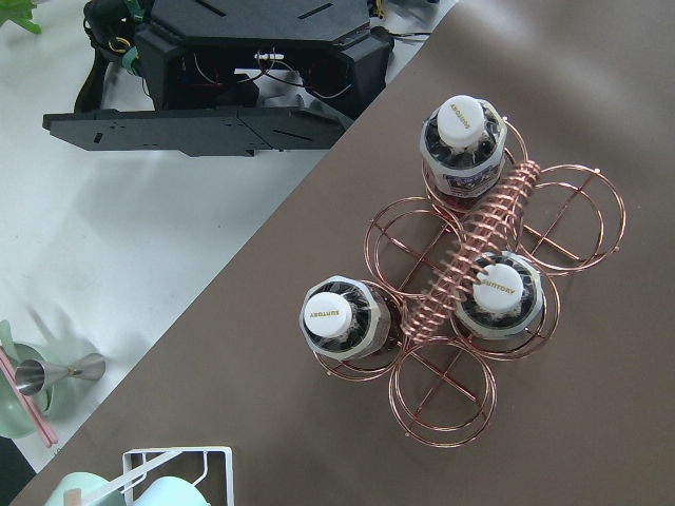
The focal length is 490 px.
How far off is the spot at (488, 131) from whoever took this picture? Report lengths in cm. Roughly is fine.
34
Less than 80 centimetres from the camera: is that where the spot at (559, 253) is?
Yep
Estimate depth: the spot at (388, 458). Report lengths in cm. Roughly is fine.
52
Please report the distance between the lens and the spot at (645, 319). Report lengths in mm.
477
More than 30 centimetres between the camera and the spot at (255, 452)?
Yep
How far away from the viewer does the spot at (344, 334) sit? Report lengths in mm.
345
